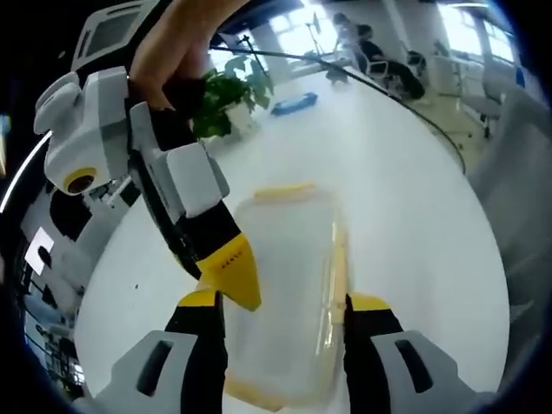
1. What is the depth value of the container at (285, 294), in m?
0.178m
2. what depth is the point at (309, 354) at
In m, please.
0.124m
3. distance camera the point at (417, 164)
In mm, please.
215mm
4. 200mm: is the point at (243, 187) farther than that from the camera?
Yes
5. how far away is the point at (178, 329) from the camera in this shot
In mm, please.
60mm
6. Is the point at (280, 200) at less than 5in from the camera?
No
